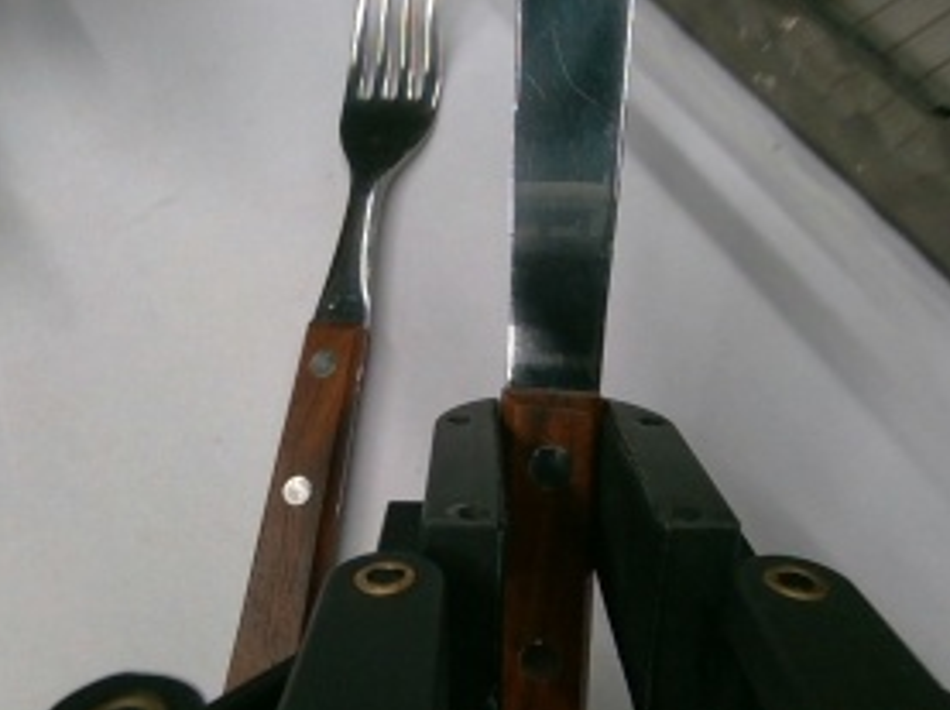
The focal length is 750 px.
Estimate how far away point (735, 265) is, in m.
0.157
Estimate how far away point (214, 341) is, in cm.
16.9
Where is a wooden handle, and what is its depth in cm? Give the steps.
Pixel: (293, 560)
Endpoints: (266, 500), (336, 516)
Apparent size = sqrt((336 - 266)^2 + (516 - 500)^2) = 72 px
Physical size: about 1.4 cm
Depth = focal length * physical size / apparent size = 750 * 1.4 / 72 = 14.6 cm
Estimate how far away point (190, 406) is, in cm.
16.4
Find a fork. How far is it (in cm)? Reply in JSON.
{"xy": [389, 104], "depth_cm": 18.5}
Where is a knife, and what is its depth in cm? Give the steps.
Pixel: (550, 643)
Endpoints: (500, 400), (600, 407)
Apparent size = sqrt((600 - 500)^2 + (407 - 400)^2) = 100 px
Physical size: about 1.2 cm
Depth = focal length * physical size / apparent size = 750 * 1.2 / 100 = 9.0 cm
